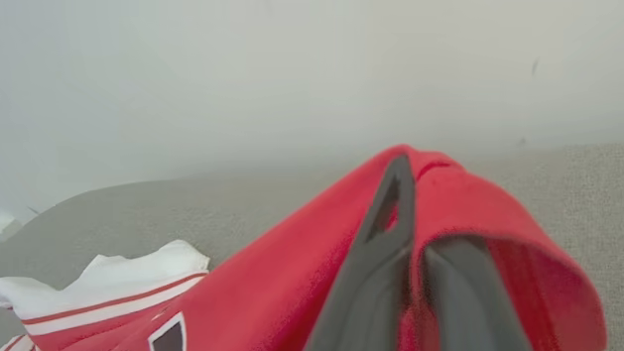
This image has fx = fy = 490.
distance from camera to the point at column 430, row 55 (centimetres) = 46.2
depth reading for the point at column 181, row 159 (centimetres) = 74.7
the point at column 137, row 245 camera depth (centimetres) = 46.5
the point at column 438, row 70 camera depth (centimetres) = 46.8
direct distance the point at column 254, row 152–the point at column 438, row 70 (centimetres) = 28.7
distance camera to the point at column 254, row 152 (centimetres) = 66.7
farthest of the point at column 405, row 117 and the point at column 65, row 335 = point at column 405, row 117
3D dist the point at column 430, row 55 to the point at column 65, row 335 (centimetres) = 35.5
